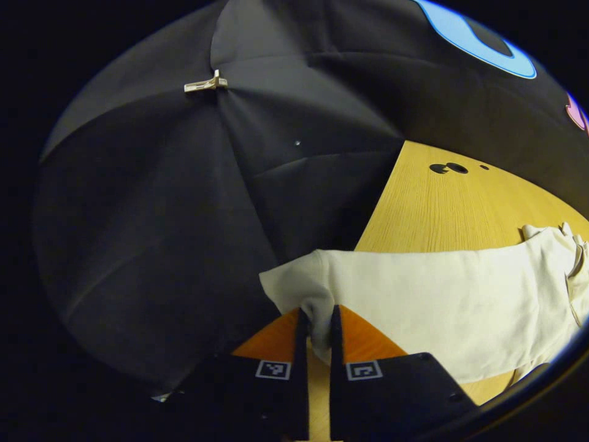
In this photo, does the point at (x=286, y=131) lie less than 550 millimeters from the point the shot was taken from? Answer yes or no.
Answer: yes
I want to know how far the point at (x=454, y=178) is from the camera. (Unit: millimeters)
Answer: Roughly 260 millimeters from the viewpoint.
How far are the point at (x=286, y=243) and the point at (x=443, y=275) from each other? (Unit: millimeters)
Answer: I'd say 424 millimeters.
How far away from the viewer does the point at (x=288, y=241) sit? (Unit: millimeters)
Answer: The point at (x=288, y=241) sits about 526 millimeters away.
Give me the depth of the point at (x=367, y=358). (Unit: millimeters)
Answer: That's 64 millimeters.
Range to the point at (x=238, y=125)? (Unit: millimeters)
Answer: 371 millimeters, roughly.
